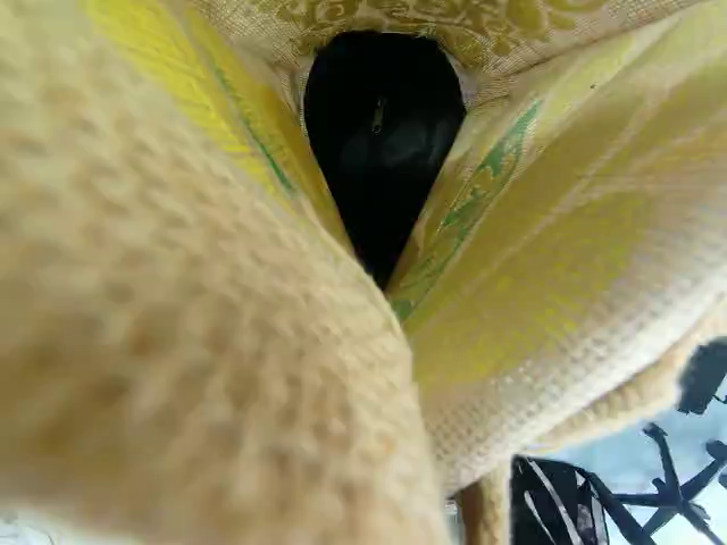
**From where this photo was taken, how far away is the point at (559, 523)? Tell me briefly.**
The scene depth at the point at (559, 523) is 0.986 m.

**Camera-to-point at (667, 452) range? Use a full sentence.**
The camera sees the point at (667, 452) at a depth of 1.152 m.

**How far off is the point at (525, 489) from whoever took this picture? Use a full sentence.**
The z-distance from the camera to the point at (525, 489) is 1.132 m.

**need distance the point at (667, 452) to the point at (659, 510)
Use a full sentence.**
The Euclidean distance from the point at (667, 452) to the point at (659, 510) measures 0.253 m.

**what's the real distance the point at (559, 523) to the point at (525, 489)
Use a full sentence.**
The distance of the point at (559, 523) from the point at (525, 489) is about 0.158 m.

**how far away is the point at (659, 510) from the camera in this shot
Use a full sentence.**
The picture puts the point at (659, 510) at a depth of 1.035 m.

**How far is the point at (601, 477) to the point at (548, 486)? Reply in plain English.**
Straight-line distance, the point at (601, 477) to the point at (548, 486): 0.279 m.

**Depth reading at the point at (601, 477)? Use a full sentence.**
The camera sees the point at (601, 477) at a depth of 1.181 m.

